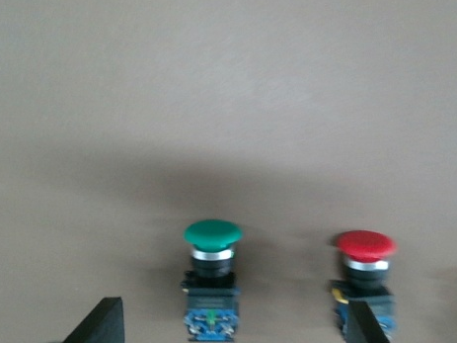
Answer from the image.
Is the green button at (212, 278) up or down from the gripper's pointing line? down
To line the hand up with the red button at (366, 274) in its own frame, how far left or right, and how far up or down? right: 8.2 cm / down: 2.2 cm
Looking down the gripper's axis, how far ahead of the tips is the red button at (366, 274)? approximately 9.4 cm
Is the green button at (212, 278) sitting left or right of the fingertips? left
